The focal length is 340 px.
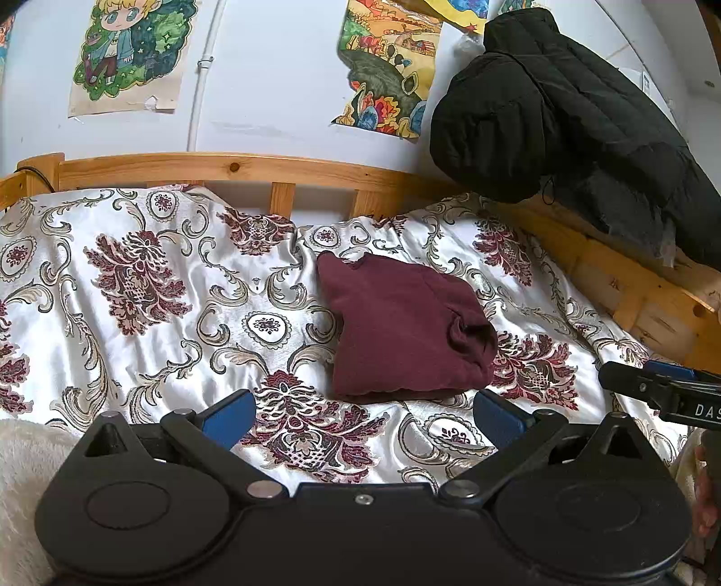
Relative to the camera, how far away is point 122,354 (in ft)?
0.958

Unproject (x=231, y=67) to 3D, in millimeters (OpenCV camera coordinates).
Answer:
(-274, -501, 520)

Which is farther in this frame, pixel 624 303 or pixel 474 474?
pixel 624 303

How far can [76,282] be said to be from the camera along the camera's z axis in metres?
0.280

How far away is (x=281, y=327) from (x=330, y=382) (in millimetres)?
102

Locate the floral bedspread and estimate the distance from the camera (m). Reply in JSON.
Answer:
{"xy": [149, 316], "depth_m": 0.365}

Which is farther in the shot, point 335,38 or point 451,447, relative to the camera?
point 335,38

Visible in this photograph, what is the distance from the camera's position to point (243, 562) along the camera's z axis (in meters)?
0.039

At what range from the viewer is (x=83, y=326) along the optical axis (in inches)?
10.06

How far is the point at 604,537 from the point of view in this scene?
1.45 inches

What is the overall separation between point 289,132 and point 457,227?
417 mm

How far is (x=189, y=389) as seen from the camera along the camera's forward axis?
1.025 feet

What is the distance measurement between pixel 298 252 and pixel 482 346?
1.158 feet

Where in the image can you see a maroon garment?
(406, 334)

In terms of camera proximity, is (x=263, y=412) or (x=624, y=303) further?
(x=624, y=303)

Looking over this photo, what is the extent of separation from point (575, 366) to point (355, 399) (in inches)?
13.17

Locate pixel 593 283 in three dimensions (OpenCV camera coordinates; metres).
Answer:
(0.493, -0.060, 0.606)

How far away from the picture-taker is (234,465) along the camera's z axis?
0.068 metres

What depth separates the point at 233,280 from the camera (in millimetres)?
493

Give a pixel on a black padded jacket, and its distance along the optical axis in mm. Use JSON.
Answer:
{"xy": [563, 104], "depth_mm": 436}
